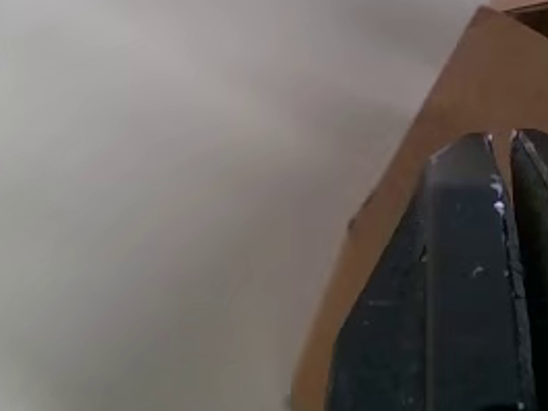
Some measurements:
Query: I'm trying to tell which is farther from the camera, point (135, 32) or point (416, 337).
Result: point (135, 32)
Query: point (453, 167) vs point (241, 84), which is further away
Result: point (241, 84)
Query: Please tell me whether point (416, 210) or point (497, 44) is farther from the camera.
Result: point (497, 44)
Query: depth of point (526, 281)
(in metres)
Result: about 0.071 m
